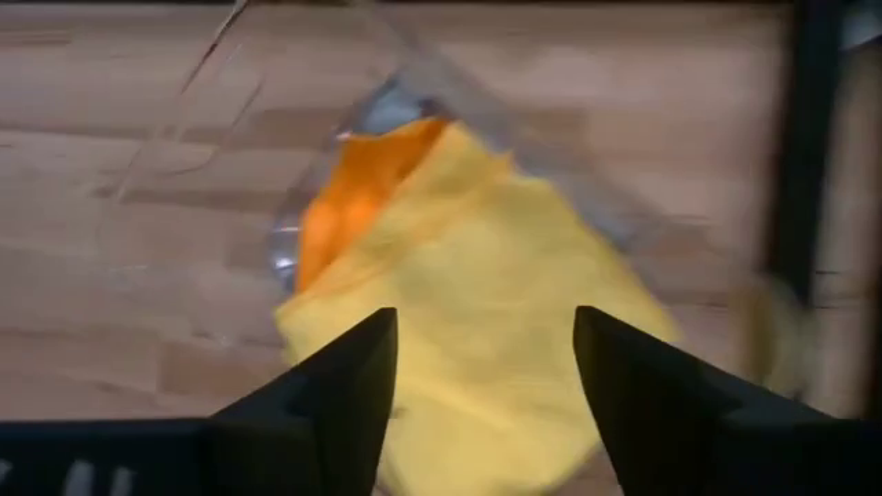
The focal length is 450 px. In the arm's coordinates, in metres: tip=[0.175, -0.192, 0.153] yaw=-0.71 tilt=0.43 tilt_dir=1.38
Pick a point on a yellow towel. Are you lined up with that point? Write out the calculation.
Yellow towel: pixel (481, 276)
Spot straight below the gripper: (523, 289)
Gap right in the image ≈ -0.021 m
Gap up in the image ≈ 0.007 m
Image right, in the arm's axes = (cos(yaw), sin(yaw)) = (cos(-0.71), sin(-0.71)) = (0.758, -0.652)
Image up, in the arm's axes = (-sin(yaw), cos(yaw)) = (0.652, 0.758)
Move = gap right × image right + gap up × image up = -0.021 × (0.758, -0.652) + 0.007 × (0.652, 0.758) = (-0.011, 0.019) m
New position = tip + move = (0.175, -0.192) + (-0.011, 0.019) = (0.164, -0.173) m
Distance to move = √((-0.011)² + 0.019²) = 0.022 m
Lined up (within 0.02 m)? 0.022 ≥ 0.02, so no
